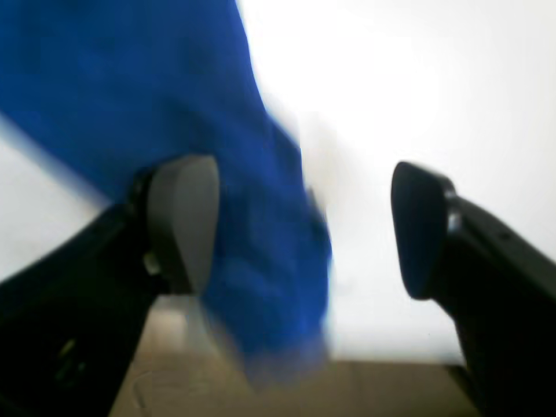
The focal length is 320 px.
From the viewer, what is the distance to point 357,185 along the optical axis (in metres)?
0.235

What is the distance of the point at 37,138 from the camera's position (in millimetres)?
195

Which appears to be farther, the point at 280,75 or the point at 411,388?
the point at 411,388

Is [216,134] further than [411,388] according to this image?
No

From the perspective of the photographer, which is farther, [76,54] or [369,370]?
[369,370]

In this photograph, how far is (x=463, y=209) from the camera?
7.1 cm

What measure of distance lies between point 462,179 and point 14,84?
0.995 feet

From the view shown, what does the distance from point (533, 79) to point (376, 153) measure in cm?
14.1

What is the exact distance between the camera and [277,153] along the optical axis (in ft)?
0.715

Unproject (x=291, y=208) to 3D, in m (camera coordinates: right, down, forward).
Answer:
(0.010, 0.000, 0.230)

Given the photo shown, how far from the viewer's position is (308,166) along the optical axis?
225 mm

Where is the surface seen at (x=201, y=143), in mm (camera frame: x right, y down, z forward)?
(-49, -42, 208)

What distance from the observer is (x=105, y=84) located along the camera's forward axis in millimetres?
189

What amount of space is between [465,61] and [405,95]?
0.053 meters

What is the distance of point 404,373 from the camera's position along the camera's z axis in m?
0.295

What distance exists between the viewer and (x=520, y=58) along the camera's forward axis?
226 millimetres

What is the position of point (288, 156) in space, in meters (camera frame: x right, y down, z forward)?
(0.008, -0.036, 0.220)

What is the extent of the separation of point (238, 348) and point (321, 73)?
21.6cm

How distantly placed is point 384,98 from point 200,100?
0.411ft

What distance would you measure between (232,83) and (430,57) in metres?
0.139

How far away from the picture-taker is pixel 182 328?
0.808 feet
